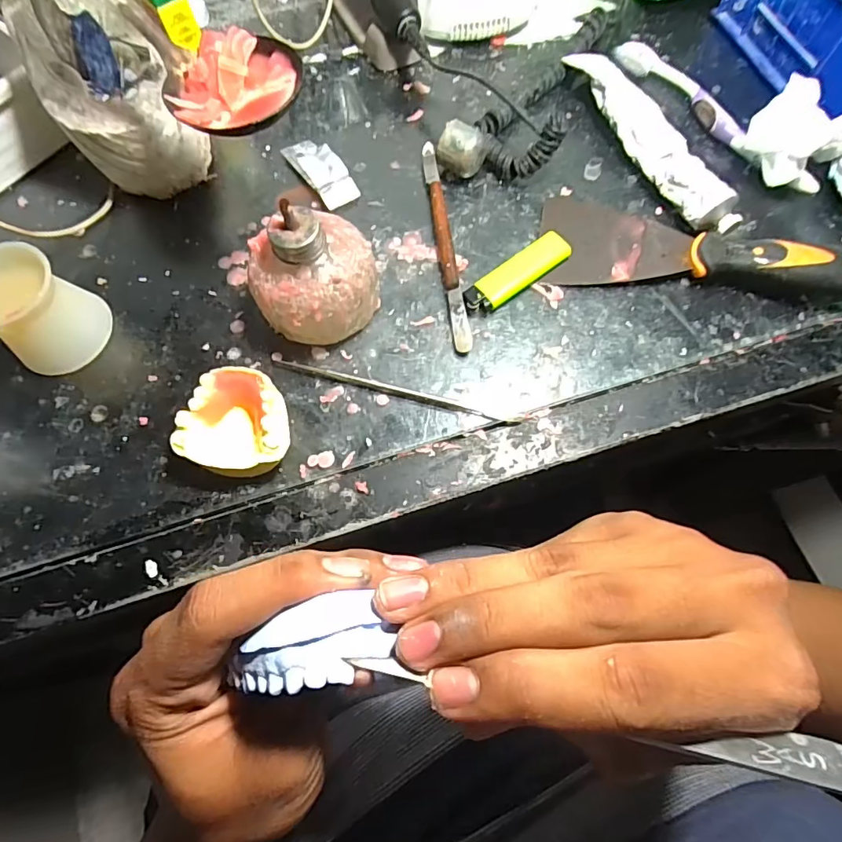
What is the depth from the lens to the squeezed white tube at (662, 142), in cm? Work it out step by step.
Opposite edges: (571, 54), (729, 228)
Real size parallel to the image plane ≈ 17.0 cm
Size in pixels = √((729 - 571)² + (228 - 54)²) = 235 px
Focal length ≈ 490 px
Depth = focal length · real size / size in pixels = 490 · 17.0 / 235 = 35.4 cm
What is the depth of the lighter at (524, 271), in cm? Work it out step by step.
Opposite edges: (467, 310), (566, 241)
Real size parallel to the image plane ≈ 8.0 cm
Size in pixels = √((566 - 467)² + (310 - 241)²) = 121 px
Depth = focal length · real size / size in pixels = 490 · 8.0 / 121 = 32.4 cm
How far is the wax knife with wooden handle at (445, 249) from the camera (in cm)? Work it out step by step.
Opposite edges: (426, 142), (465, 355)
Real size parallel to the image plane ≈ 14.9 cm
Size in pixels = √((465 - 426)² + (355 - 142)²) = 217 px
Depth = focal length · real size / size in pixels = 490 · 14.9 / 217 = 33.6 cm
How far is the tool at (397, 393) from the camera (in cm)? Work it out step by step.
Opposite edges: (272, 360), (519, 423)
Real size parallel to the image plane ≈ 15.9 cm
Size in pixels = √((519 - 272)² + (423 - 360)²) = 255 px
Depth = focal length · real size / size in pixels = 490 · 15.9 / 255 = 30.6 cm
